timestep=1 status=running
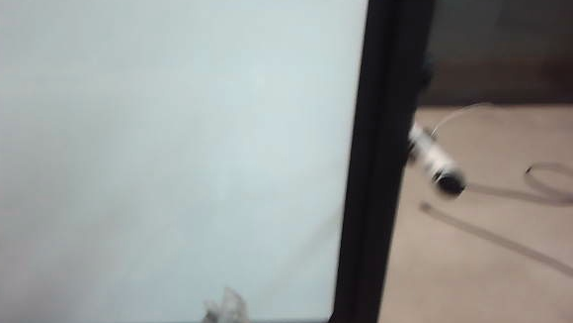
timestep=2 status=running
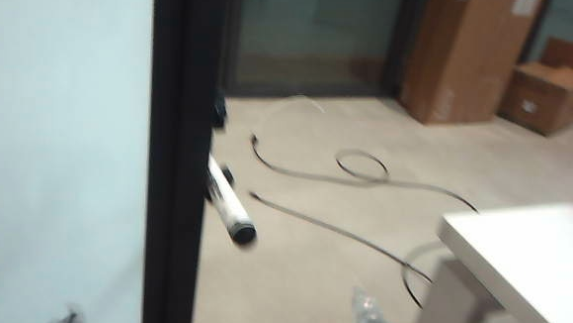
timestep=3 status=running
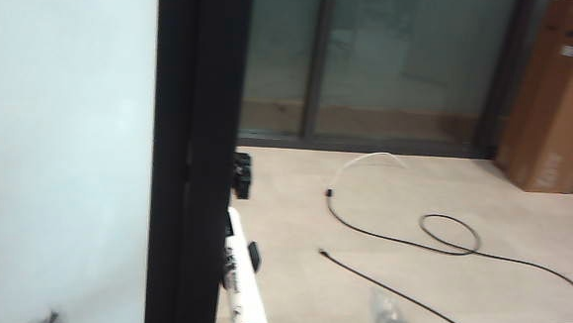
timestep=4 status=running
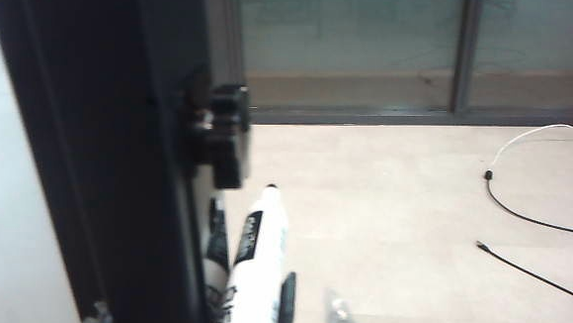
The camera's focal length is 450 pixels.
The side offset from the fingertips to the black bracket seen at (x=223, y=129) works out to 0.1 centimetres to the right.
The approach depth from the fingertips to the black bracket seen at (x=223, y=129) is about 1.4 centimetres.
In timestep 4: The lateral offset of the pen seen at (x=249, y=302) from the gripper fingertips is 0.5 centimetres to the right.
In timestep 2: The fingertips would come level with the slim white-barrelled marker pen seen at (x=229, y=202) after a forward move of 15.3 centimetres.
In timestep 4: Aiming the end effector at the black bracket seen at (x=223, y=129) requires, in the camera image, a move up.
